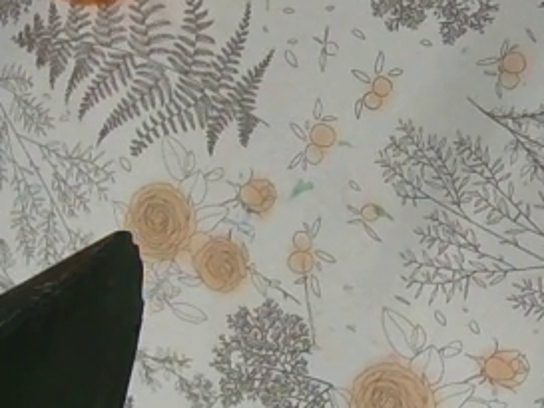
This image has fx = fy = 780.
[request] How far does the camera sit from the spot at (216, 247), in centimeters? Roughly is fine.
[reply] Approximately 39 cm
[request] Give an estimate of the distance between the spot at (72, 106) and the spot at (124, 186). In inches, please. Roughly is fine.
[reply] Approximately 2 in
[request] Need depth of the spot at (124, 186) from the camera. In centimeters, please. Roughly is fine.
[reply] Approximately 42 cm
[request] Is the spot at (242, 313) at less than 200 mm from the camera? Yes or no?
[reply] No
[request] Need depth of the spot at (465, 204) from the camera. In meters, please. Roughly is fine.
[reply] Approximately 0.34 m
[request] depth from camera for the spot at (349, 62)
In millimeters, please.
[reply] Approximately 364 mm
